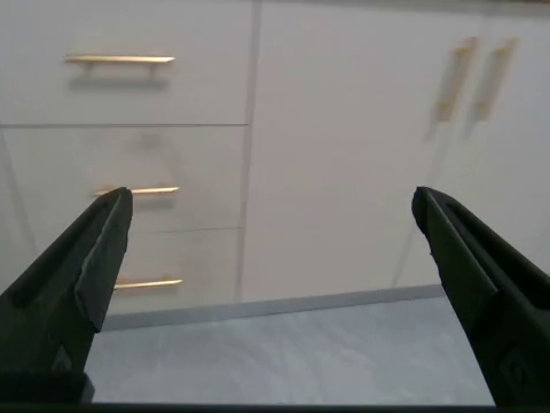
Which of these two is further from the camera: pixel (36, 298), pixel (199, 392)? -> Pixel (199, 392) lies farther out.
In three-dimensional space, how far apart are pixel (264, 265) and pixel (199, 392), in cm? -> The distance is about 31.8 cm.
Which one is less deep in the scene, pixel (264, 265) or pixel (437, 31)? -> Pixel (437, 31).
the depth at pixel (325, 18), in cm? -> Depth: 63.2 cm.
Tell me how much more distant pixel (316, 231) is than pixel (220, 63). Report lengths in cm. -> Around 28.4 cm, I think.
